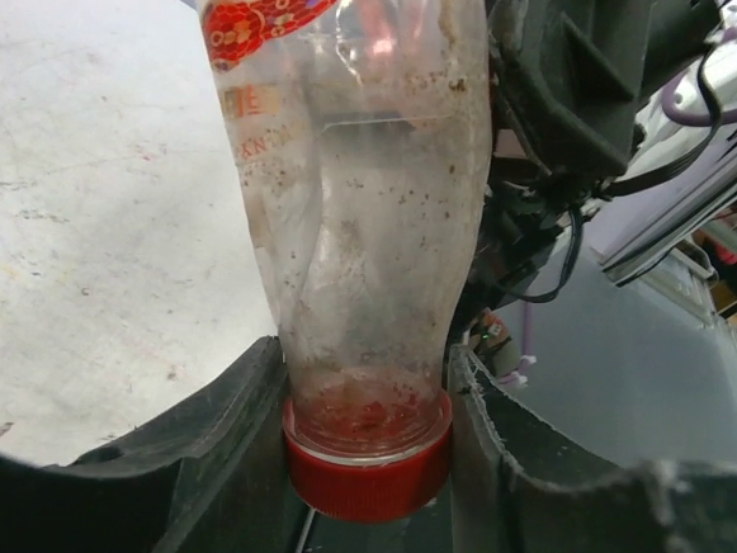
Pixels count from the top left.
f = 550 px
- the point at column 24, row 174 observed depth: 40.8 cm
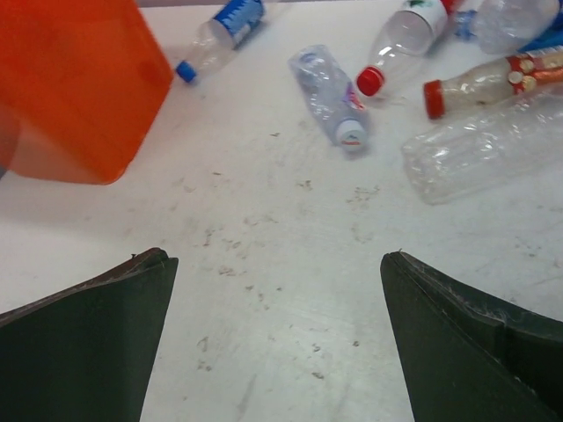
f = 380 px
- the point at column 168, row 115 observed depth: 58.4 cm
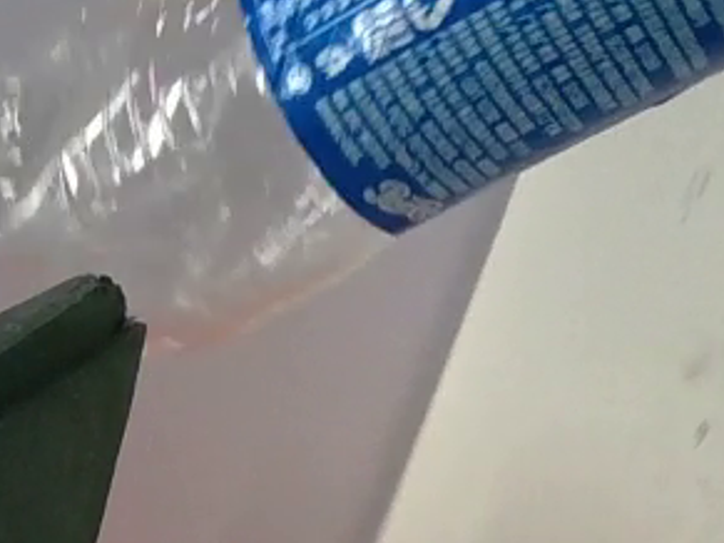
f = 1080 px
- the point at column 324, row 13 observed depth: 15.1 cm
